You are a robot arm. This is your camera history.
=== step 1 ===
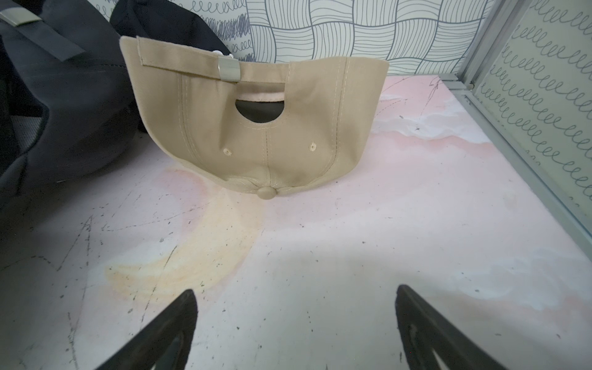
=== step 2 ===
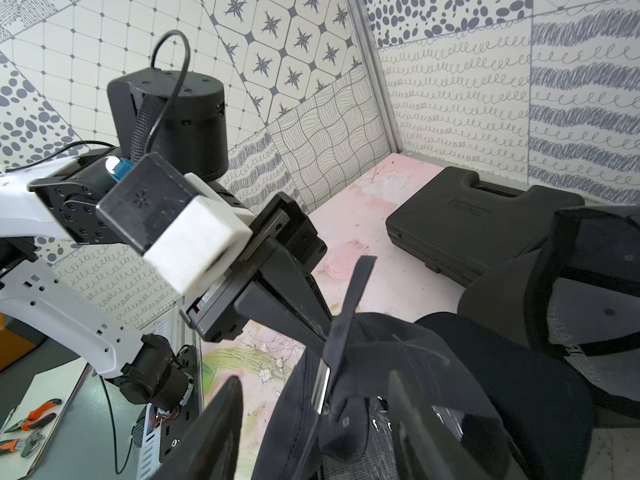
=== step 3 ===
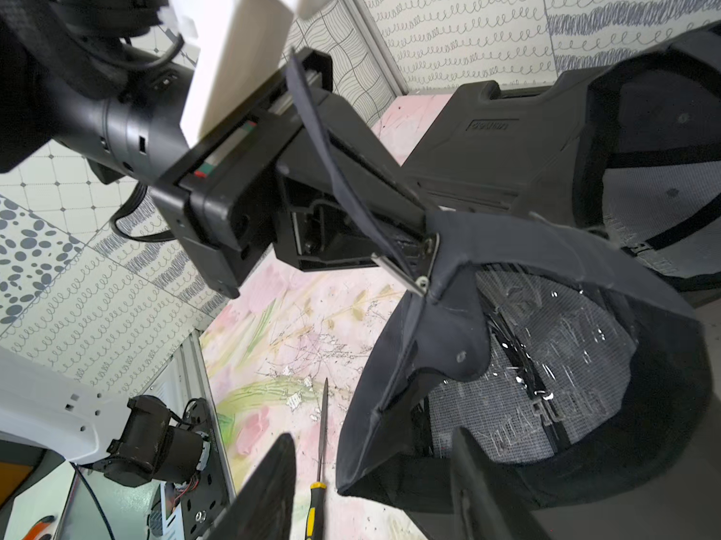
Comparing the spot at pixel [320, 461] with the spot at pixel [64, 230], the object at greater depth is the spot at pixel [64, 230].
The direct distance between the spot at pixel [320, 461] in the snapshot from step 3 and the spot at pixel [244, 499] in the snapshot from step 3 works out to 352 mm.
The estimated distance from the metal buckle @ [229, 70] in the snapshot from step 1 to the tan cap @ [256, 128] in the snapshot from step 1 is 62 mm.
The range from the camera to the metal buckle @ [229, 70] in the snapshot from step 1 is 198 mm.
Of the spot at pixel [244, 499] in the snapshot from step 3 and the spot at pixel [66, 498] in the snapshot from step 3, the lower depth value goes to the spot at pixel [244, 499] in the snapshot from step 3.
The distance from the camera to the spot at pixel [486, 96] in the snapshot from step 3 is 460 mm.
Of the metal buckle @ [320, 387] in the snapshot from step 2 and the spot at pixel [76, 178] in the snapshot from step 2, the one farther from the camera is the spot at pixel [76, 178] in the snapshot from step 2.
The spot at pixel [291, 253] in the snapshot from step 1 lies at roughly 180 mm from the camera.
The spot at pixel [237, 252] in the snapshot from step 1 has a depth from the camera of 181 mm.
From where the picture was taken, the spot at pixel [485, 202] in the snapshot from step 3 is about 391 mm away.
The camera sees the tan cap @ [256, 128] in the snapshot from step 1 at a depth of 239 mm.
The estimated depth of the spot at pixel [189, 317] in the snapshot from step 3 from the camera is 741 mm.
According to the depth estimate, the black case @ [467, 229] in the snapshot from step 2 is 434 mm from the camera.
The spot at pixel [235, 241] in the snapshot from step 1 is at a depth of 188 mm.
